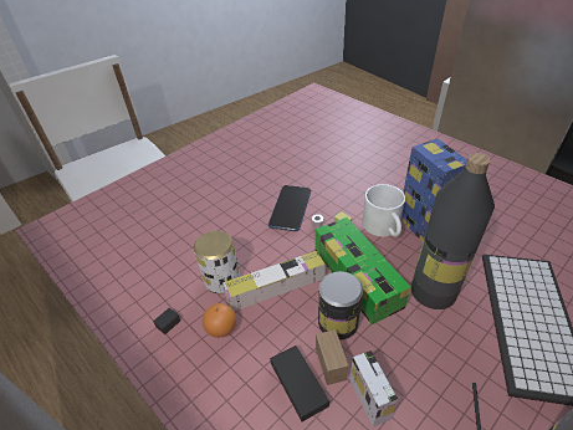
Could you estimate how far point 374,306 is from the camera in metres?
0.705

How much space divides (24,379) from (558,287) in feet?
6.022

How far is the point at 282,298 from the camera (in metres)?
0.796

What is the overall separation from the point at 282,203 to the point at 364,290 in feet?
1.157

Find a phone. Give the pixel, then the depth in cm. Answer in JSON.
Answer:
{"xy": [290, 208], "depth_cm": 98.2}

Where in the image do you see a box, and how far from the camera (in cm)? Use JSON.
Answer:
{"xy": [426, 180], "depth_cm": 81.2}

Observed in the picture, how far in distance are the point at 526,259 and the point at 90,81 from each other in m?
1.732

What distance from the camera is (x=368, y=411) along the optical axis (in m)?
0.611

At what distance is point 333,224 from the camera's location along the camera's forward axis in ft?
2.789

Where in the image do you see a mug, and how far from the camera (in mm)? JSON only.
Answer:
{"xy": [379, 216], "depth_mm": 874}

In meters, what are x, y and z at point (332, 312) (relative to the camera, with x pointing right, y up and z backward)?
(0.076, -0.162, -0.667)

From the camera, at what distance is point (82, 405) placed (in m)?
1.515

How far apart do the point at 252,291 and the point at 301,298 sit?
0.099 meters

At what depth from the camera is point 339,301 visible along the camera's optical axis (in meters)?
0.654

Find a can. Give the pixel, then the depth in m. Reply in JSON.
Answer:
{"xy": [339, 303], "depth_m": 0.651}

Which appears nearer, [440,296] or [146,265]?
[440,296]

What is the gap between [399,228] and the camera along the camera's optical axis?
2.784ft

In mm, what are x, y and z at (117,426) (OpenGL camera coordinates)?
(-607, -762, -1452)

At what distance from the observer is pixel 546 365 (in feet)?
2.147
